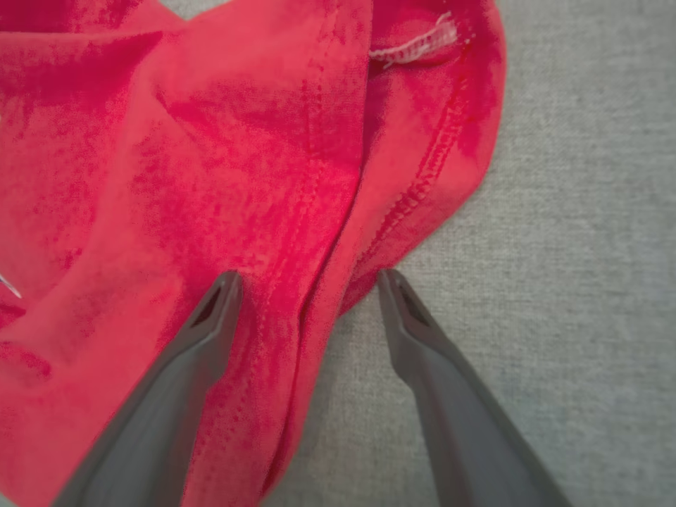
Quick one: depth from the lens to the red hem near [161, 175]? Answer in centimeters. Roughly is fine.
11cm

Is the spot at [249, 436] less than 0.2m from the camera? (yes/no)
yes

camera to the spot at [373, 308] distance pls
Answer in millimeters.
104mm

